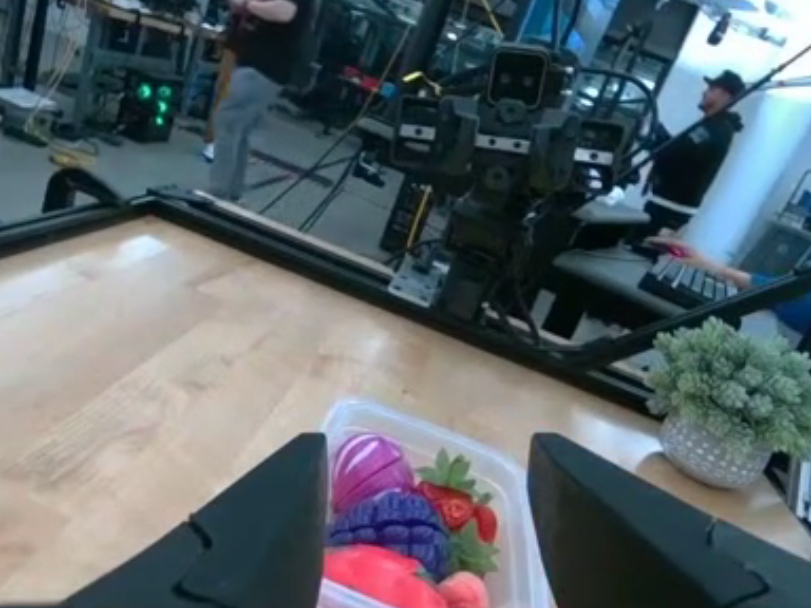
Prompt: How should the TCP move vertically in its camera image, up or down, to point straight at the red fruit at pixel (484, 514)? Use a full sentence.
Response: To line up on the red fruit at pixel (484, 514), the camera view shows the gripper should go down.

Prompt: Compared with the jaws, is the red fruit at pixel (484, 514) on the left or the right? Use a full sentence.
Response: Measured against the claw, the red fruit at pixel (484, 514) lies right.

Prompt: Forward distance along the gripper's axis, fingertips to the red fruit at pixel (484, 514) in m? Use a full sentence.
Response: Along the tool axis, the red fruit at pixel (484, 514) sits beyond the tool tip by 0.217 m.

